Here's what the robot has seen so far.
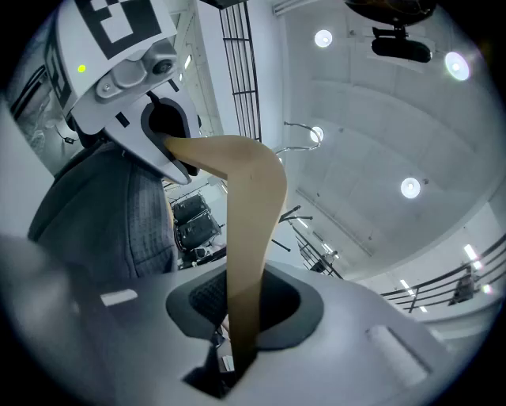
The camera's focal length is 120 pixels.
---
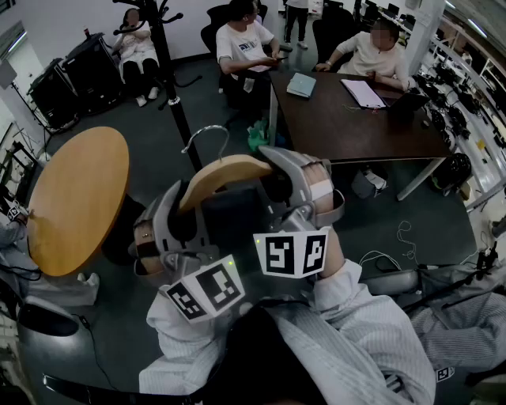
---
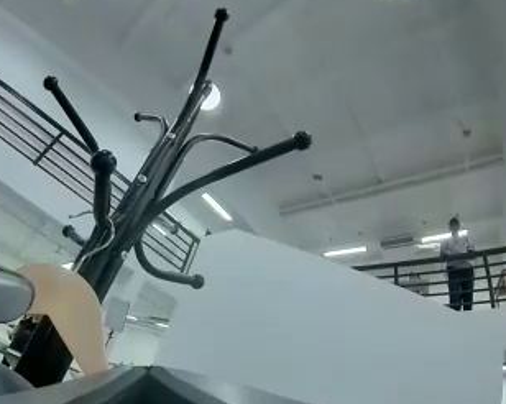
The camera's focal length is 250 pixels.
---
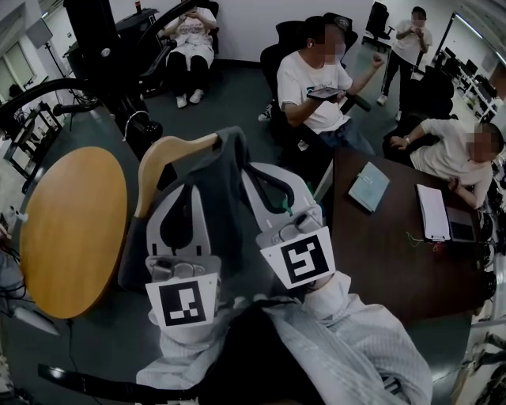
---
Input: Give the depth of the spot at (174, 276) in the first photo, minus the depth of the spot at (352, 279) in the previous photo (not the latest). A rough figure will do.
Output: -2.5m
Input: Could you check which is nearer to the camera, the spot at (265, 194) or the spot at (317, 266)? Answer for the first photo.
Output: The spot at (265, 194)
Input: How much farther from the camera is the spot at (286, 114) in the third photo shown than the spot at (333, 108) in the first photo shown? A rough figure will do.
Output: 1.9m
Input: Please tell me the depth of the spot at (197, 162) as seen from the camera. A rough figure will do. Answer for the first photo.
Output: Approx. 0.1m
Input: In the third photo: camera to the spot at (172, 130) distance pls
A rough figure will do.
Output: Approx. 0.4m
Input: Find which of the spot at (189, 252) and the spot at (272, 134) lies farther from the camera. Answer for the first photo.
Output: The spot at (272, 134)
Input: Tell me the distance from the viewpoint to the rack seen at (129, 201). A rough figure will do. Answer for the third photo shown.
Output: Approx. 0.3m
